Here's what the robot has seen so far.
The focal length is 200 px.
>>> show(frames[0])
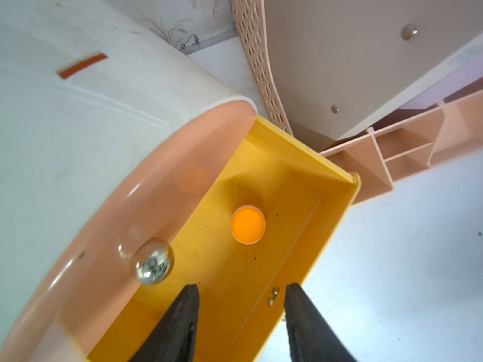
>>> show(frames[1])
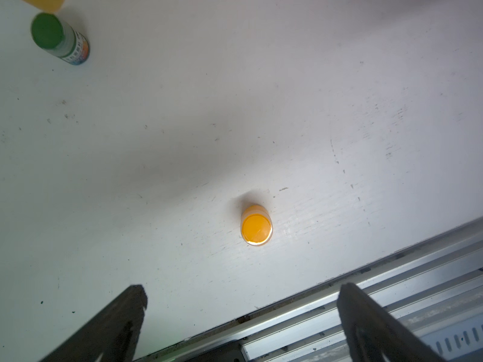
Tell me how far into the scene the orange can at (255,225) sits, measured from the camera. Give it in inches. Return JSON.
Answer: {"answer_in": 8.0}
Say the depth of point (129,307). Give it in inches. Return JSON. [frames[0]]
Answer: {"answer_in": 8.3}
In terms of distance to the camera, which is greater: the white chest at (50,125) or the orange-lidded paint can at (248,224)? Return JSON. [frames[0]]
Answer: {"answer": "orange-lidded paint can"}
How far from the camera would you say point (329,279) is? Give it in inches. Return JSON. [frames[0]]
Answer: {"answer_in": 11.9}
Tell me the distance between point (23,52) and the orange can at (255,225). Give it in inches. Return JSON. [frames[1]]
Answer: {"answer_in": 12.4}
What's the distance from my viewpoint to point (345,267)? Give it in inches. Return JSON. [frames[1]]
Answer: {"answer_in": 9.5}
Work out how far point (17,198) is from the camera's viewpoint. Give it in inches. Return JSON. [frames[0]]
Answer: {"answer_in": 3.1}
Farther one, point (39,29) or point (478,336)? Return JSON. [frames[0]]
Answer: {"answer": "point (478,336)"}
